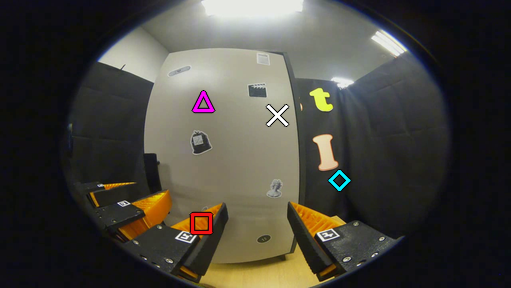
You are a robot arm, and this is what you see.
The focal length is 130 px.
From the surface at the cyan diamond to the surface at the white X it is 0.82 m.
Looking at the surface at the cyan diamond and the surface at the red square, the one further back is the surface at the cyan diamond.
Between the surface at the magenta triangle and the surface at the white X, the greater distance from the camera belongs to the surface at the white X.
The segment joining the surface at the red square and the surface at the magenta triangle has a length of 0.23 m.
